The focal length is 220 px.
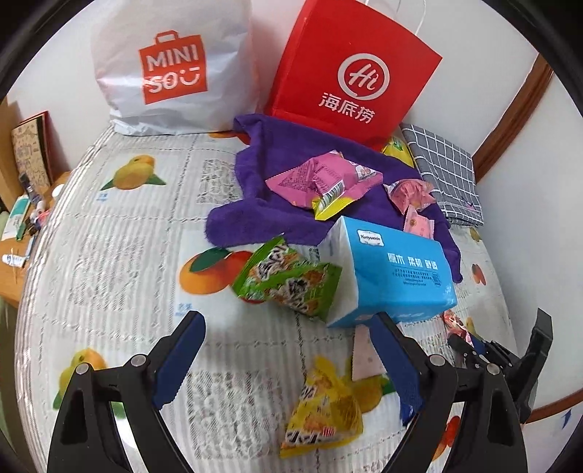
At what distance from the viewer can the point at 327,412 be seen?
11.9cm

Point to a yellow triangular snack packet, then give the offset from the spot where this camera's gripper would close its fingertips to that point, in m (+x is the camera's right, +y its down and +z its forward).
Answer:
(323,411), offset (0.024, 0.071, -0.010)

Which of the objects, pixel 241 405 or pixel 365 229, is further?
pixel 365 229

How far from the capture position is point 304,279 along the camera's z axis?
159 mm

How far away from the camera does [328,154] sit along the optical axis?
0.229m

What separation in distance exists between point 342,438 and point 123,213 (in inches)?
11.18

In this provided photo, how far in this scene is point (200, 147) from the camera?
27.1 cm

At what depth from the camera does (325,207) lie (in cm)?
21.0

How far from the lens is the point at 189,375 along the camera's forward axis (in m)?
0.141

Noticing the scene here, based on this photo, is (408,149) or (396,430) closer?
(396,430)

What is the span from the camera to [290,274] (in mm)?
159

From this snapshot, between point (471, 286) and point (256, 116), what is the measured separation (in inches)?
18.88

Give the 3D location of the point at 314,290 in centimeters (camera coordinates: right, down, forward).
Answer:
(2.0, 2.9, 16.7)

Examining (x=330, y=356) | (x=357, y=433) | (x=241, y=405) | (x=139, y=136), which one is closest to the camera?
(x=357, y=433)

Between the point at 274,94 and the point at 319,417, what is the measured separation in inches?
16.32

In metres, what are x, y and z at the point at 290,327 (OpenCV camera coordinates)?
(0.003, 0.065, 0.189)

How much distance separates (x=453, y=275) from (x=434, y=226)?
0.092 m

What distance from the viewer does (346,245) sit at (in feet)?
0.603
